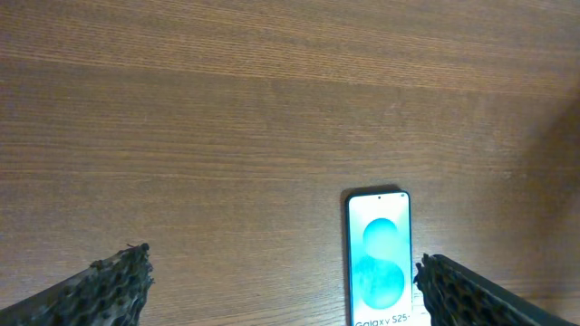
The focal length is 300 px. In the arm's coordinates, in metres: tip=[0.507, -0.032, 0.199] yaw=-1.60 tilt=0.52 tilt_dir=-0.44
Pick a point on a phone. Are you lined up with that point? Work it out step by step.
Phone: pixel (377, 211)
Going straight down, the gripper lands at: (243, 200)
Gap right in the picture ≈ 0.144 m
Gap up in the picture ≈ -0.013 m
Picture right, in the arm's axes = (cos(yaw), sin(yaw)) = (cos(-1.60), sin(-1.60)) = (-0.029, -1.000)
Picture up, in the arm's axes = (-sin(yaw), cos(yaw)) = (1.000, -0.029)
Move = gap right × picture right + gap up × picture up = 0.144 × (-0.029, -1.000) + (-0.013) × (1.000, -0.029) = (-0.017, -0.144) m
Goal = tip + move = (0.507, -0.032) + (-0.017, -0.144) = (0.490, -0.176) m
Distance to move = √((-0.017)² + (-0.144)²) = 0.145 m
Lined up (within 0.02 m)? 0.145 ≥ 0.02, so no
